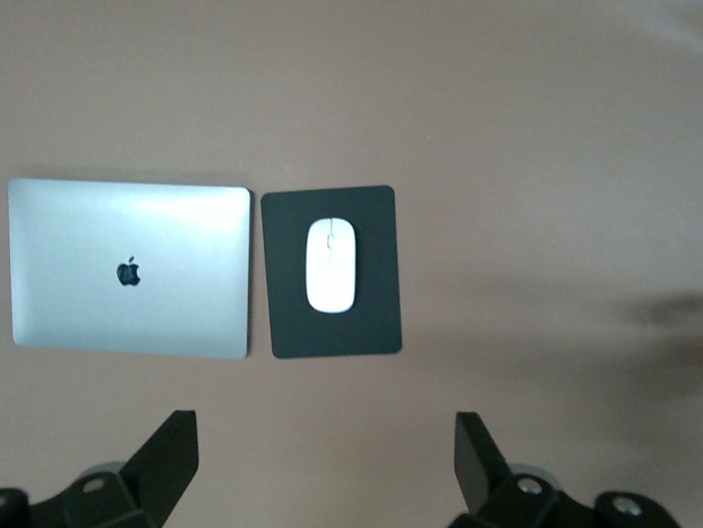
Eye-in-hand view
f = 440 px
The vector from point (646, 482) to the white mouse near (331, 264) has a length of 48.9 cm.
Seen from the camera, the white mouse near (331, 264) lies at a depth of 52.6 cm.
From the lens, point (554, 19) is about 51.2 cm away.
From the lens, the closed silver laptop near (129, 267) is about 54.8 cm away.
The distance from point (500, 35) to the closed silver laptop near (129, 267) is 53.1 cm.
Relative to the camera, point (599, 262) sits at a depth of 53.2 cm.
